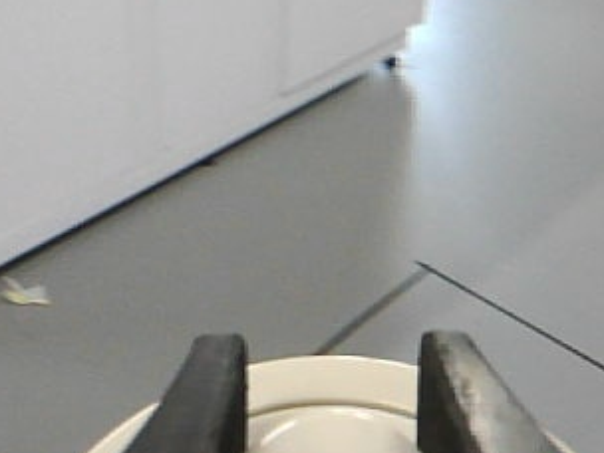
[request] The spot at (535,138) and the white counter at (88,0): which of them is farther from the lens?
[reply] spot at (535,138)
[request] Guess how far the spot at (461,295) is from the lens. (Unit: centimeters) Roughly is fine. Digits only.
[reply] 170
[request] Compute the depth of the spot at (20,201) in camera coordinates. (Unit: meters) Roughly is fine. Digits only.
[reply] 1.62
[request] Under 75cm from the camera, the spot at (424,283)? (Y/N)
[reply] N
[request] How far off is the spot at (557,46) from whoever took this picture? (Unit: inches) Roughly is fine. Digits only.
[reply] 99
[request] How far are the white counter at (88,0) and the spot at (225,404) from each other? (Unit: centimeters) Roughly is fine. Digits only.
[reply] 151
